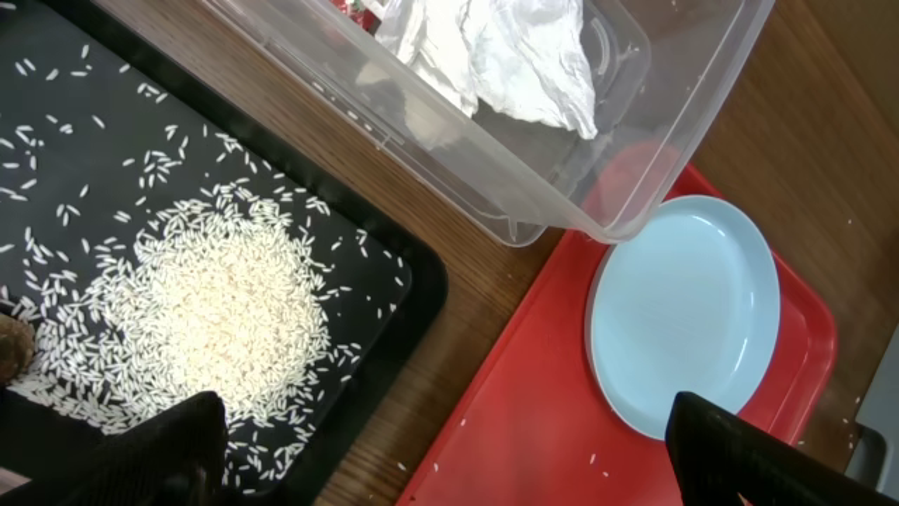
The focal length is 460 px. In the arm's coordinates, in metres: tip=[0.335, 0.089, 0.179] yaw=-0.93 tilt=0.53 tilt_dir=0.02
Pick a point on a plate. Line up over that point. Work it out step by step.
Plate: pixel (684, 297)
Going straight down, the gripper lands at: (347, 301)
Error right in the image ≈ 0.260 m
Error up in the image ≈ -0.007 m
Image right, in the arm's axes = (cos(yaw), sin(yaw)) = (cos(-0.93), sin(-0.93)) = (0.598, -0.802)
Image up, in the arm's axes = (-sin(yaw), cos(yaw)) = (0.802, 0.598)
Move = error right × image right + error up × image up = 0.260 × (0.598, -0.802) + (-0.007) × (0.802, 0.598) = (0.150, -0.213) m
Goal = tip + move = (0.335, 0.089) + (0.150, -0.213) = (0.485, -0.124) m
Distance to move = √(0.150² + (-0.213)²) = 0.261 m
Lined up to begin with (within 0.02 m)? 0.261 ≥ 0.02, so no
